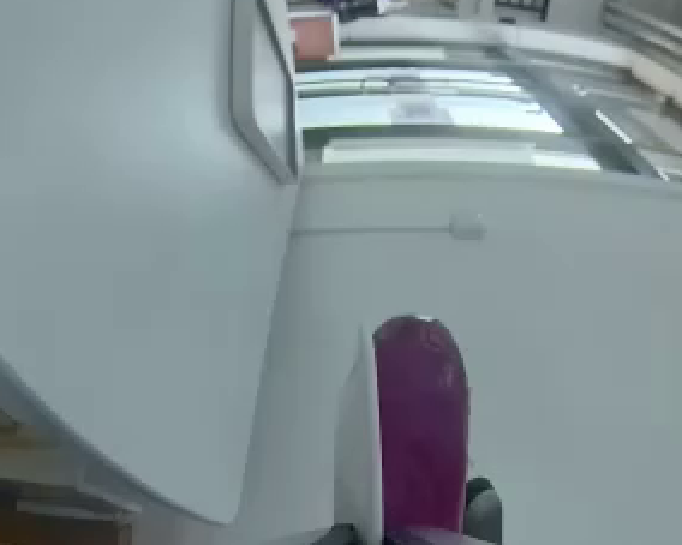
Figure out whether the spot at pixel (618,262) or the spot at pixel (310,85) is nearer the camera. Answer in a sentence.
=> It's the spot at pixel (618,262).
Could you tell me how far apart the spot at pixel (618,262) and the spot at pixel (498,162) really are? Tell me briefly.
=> Best guess: 22.2 inches.
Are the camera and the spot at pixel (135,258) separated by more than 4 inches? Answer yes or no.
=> yes
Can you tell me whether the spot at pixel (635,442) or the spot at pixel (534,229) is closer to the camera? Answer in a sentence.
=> The spot at pixel (635,442) is closer to the camera.
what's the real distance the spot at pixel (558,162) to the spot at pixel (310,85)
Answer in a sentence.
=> It's about 79.3 inches.
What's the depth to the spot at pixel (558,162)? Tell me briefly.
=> Depth: 78.9 inches.
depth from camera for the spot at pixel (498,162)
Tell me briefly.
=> Somewhere near 51.1 inches.
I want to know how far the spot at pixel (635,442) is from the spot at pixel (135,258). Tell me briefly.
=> Around 36.0 inches.
